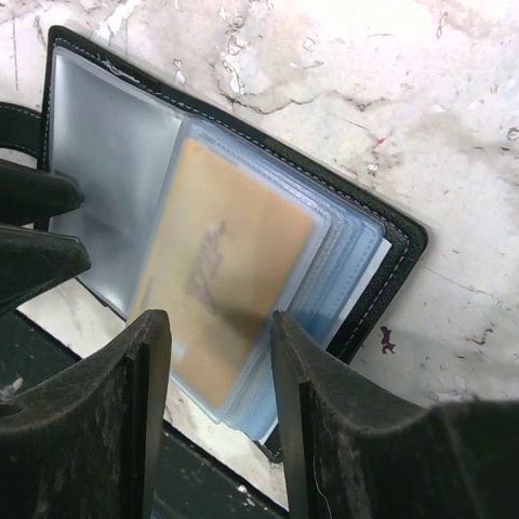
(1) What's the camera's distance to the gold card at (234, 231) (centimetres)? Format: JSON
Solution: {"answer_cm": 15.4}
(2) how much left or right till im lined up with the gold card at (234, 231)
Answer in centimetres. Format: JSON Use signs: + is right.
Solution: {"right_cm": 0.5}
